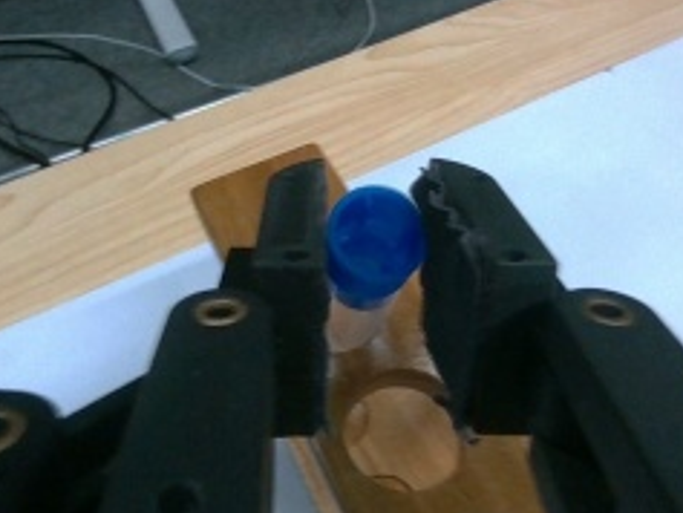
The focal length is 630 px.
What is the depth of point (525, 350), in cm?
7.6
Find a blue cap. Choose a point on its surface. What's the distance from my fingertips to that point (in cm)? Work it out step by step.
Where the fingertips would meet: at (370, 235), depth ≈ 11.4 cm
Blue cap: at (373, 229), depth ≈ 9.1 cm
Forward = object depth - fingertip depth = 9.1 - 11.4 = -2.3 cm
Right of the fingertips ≈ -0.1 cm
Down from the fingertips ≈ -0.2 cm
Distance = √(forward² + right² + down²) = √((-2.3)² + (-0.1)² + (-0.2)²) = 2.3 cm
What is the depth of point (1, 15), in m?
1.48
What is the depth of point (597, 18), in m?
0.36
